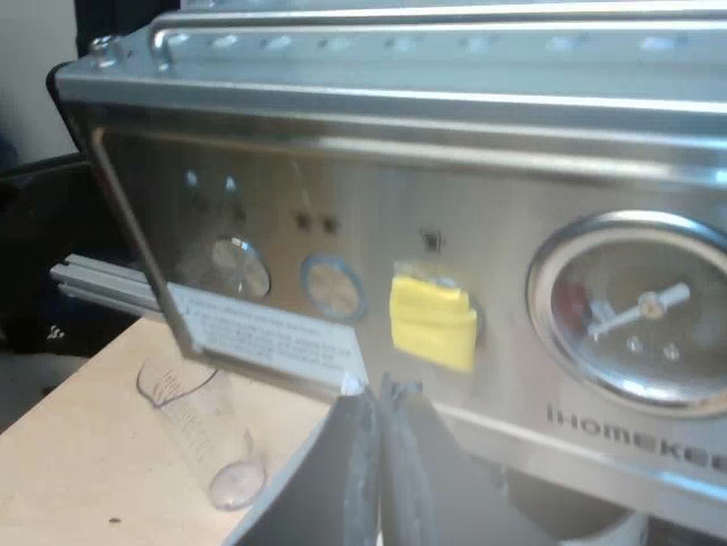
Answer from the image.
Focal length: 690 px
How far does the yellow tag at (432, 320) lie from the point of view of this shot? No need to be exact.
Roughly 6in.
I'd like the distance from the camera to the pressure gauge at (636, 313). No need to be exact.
It's about 5in away.
